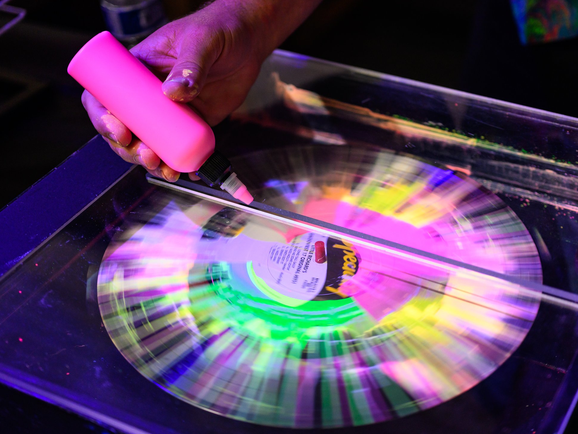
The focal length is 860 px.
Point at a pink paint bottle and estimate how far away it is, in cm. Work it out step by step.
Pixel: (152, 113)
Edges: (82, 47), (249, 202)
Apparent size = √((249 − 82)² + (202 − 47)²) = 228 px
Real size ≈ 16.0 cm
Distance from the camera = focal length × real size ÷ apparent size = 860 × 16.0 ÷ 228 = 60.4 cm
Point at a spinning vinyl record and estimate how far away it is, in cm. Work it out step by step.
Pixel: (322, 290)
Edges: (100, 308), (540, 275)
Apparent size = √((540 − 100)² + (308 − 275)²) = 441 px
Real size ≈ 29.0 cm
Distance from the camera = focal length × real size ÷ apparent size = 860 × 29.0 ÷ 441 = 56.6 cm
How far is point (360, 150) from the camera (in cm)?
68.6
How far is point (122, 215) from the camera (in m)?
0.623
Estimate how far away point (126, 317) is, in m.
0.552
